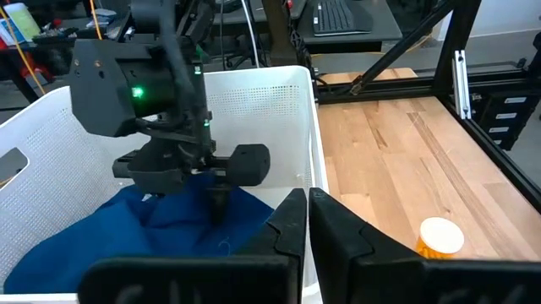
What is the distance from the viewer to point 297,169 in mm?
463

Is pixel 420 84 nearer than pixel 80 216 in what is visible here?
No

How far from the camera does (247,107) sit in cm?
40.1

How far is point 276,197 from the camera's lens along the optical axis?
474 millimetres

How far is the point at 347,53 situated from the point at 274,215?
90.0 cm

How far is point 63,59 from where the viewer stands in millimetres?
2180

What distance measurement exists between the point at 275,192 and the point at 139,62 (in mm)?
312

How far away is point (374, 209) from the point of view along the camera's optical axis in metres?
0.443

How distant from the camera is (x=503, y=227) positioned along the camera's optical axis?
39.8cm

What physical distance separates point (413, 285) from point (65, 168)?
0.475 meters

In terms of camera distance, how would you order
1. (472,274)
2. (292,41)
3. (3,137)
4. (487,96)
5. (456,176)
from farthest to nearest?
(487,96)
(292,41)
(456,176)
(3,137)
(472,274)

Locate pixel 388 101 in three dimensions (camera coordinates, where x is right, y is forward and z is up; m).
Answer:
(0.294, 0.696, 0.135)

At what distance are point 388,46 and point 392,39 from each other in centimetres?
5.1

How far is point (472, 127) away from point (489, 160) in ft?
0.338

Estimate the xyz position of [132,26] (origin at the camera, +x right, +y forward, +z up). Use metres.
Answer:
(-0.136, 0.262, 0.124)

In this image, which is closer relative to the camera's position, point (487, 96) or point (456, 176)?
point (456, 176)

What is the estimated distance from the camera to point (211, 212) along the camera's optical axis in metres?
0.358

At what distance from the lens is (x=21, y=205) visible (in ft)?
1.069

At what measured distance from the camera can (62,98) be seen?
1.282ft

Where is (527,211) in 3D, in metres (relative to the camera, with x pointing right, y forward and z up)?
(0.391, 0.416, -0.087)

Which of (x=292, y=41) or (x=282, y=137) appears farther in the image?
(x=292, y=41)

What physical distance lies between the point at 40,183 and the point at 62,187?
0.032m

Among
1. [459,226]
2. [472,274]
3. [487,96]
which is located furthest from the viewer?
[487,96]
